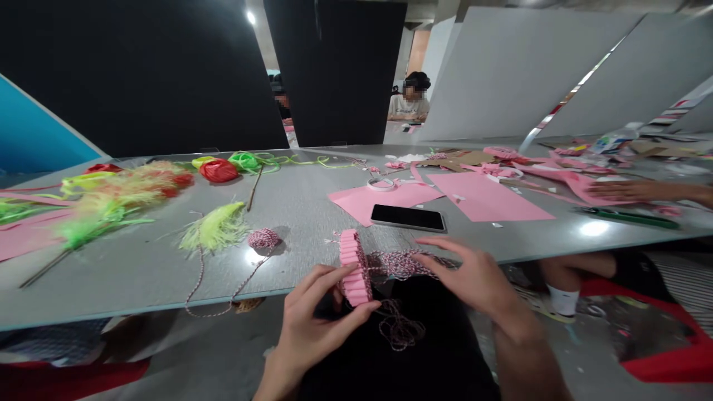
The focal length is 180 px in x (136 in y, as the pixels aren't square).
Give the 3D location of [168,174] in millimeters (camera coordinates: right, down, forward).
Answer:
(-608, -115, 591)

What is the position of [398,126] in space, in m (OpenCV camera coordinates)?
(0.432, -0.846, 1.529)

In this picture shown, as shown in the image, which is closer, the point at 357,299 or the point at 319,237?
the point at 357,299

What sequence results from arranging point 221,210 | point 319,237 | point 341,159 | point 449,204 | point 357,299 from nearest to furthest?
point 357,299
point 319,237
point 221,210
point 449,204
point 341,159

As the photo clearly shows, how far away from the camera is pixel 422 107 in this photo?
1.938 meters

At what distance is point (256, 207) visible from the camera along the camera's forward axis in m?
0.490

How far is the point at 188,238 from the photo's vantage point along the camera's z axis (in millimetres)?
388

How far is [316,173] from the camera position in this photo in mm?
676

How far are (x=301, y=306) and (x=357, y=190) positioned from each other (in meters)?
0.420

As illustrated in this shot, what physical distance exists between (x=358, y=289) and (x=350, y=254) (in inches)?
2.12

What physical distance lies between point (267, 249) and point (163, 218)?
1.213 feet

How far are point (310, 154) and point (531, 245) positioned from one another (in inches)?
34.56

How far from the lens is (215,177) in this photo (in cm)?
59.5

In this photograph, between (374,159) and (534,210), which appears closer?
(534,210)

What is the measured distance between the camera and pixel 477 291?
0.201 metres

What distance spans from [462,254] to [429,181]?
44.8 cm

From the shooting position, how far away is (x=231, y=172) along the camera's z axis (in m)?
0.623

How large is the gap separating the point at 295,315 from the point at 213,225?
347 mm

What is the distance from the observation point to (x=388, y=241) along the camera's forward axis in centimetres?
37.3

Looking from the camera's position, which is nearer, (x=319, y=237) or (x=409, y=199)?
(x=319, y=237)

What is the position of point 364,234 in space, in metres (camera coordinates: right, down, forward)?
(0.034, 0.102, 0.392)

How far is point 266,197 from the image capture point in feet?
1.756

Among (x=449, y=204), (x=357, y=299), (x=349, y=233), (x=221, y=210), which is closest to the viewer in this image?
(x=357, y=299)
